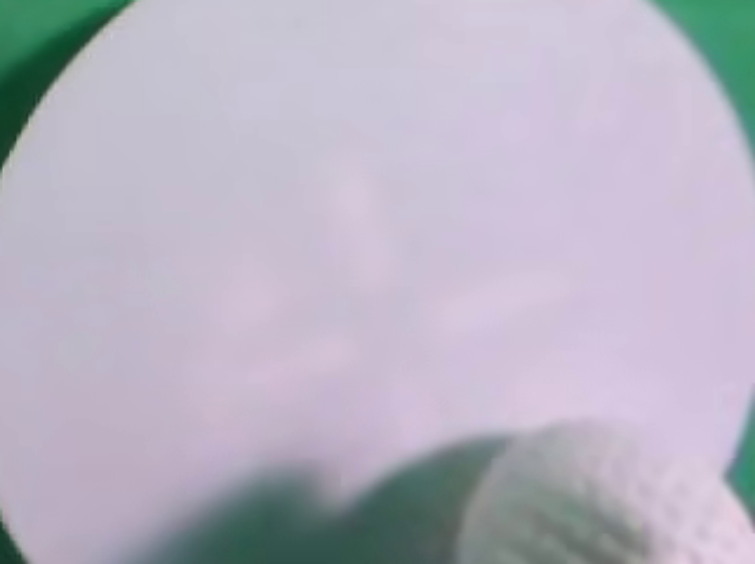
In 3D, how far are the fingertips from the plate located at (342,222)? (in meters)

0.050 m

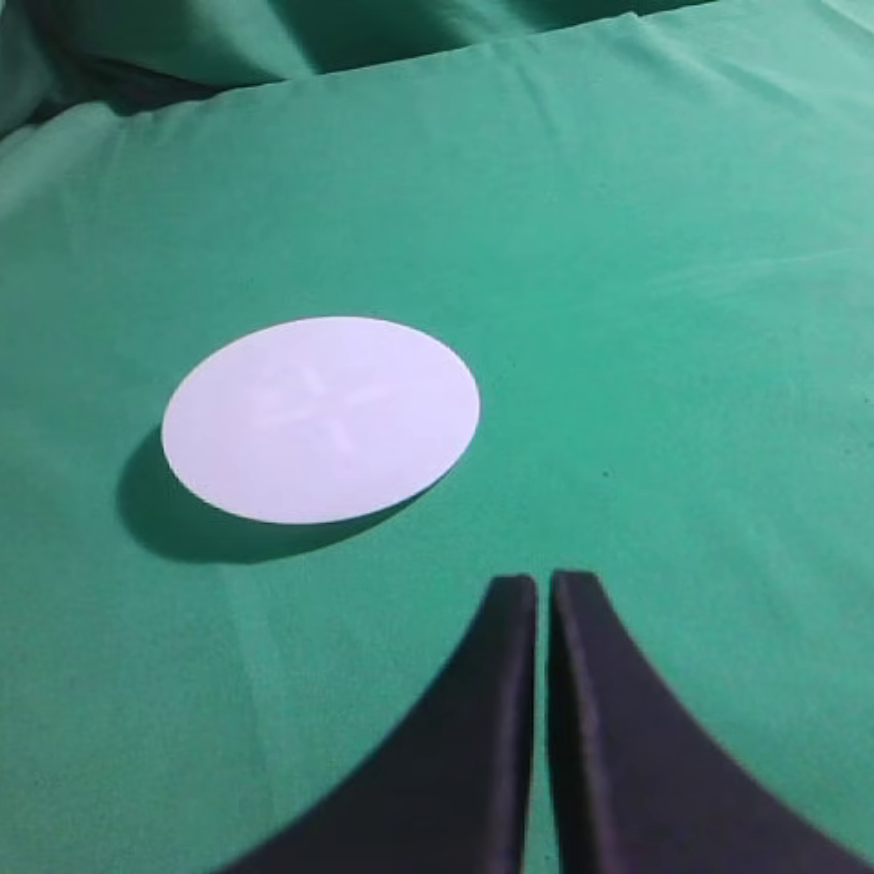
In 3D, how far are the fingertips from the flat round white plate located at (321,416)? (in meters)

0.239 m

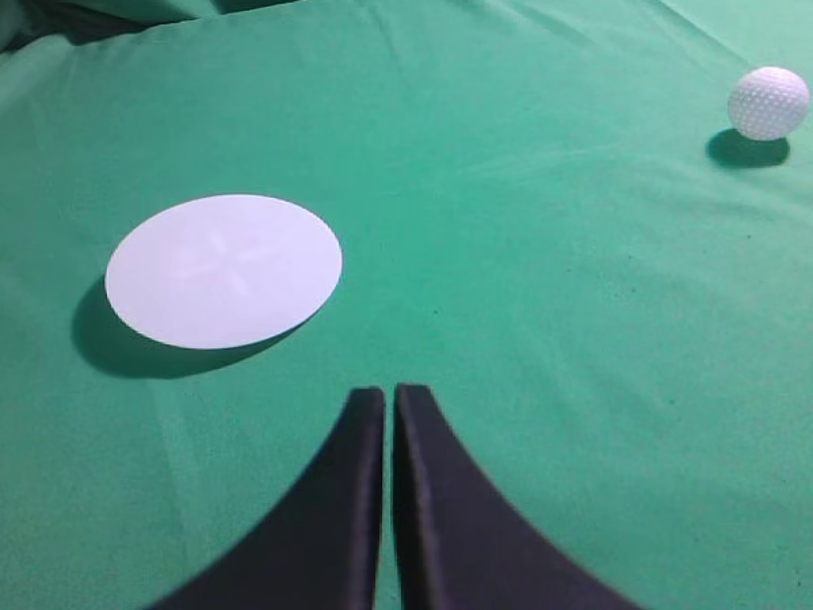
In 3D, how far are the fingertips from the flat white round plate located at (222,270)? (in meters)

0.237 m

